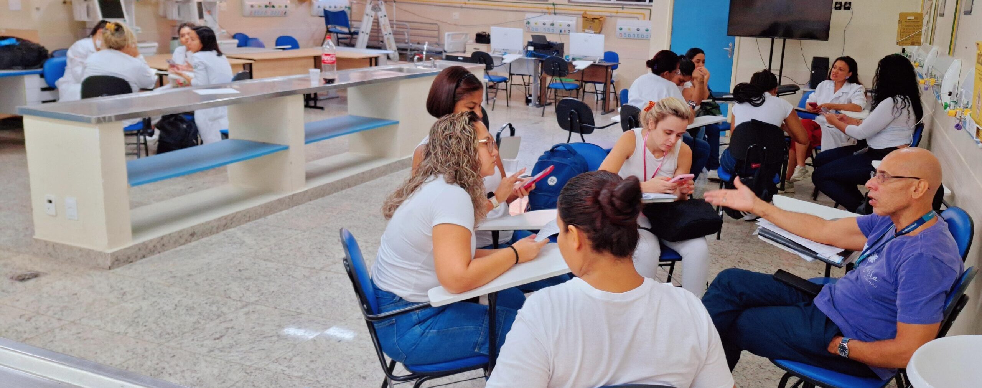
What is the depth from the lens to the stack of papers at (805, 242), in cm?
237.3
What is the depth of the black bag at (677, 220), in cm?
284.2
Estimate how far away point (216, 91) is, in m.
4.445
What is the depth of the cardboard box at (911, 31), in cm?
627.7
